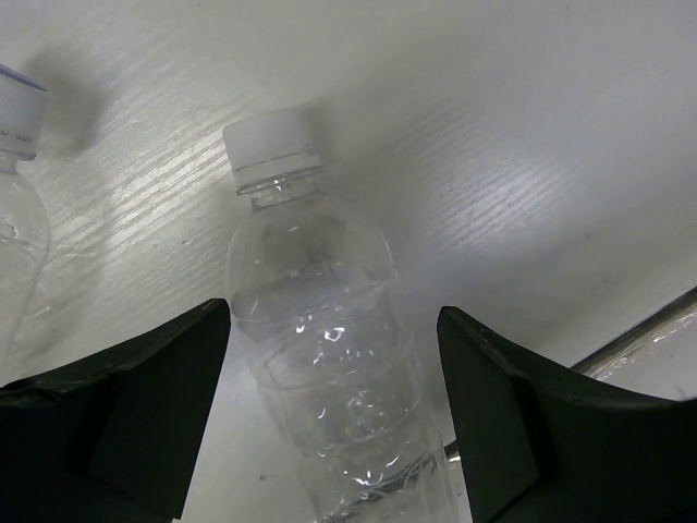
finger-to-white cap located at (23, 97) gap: 11.8 centimetres
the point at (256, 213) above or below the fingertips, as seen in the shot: above
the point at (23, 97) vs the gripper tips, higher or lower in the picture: higher
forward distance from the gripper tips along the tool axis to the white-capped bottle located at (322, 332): 1.5 centimetres
